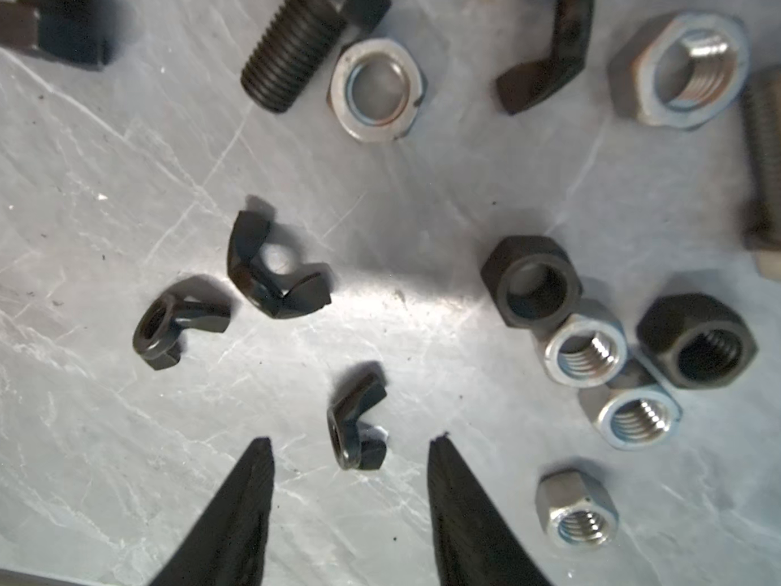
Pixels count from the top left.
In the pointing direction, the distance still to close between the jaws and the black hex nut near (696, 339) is 29mm.
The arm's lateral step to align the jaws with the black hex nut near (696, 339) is 103mm to the right.
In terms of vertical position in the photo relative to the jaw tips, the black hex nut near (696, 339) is further up.
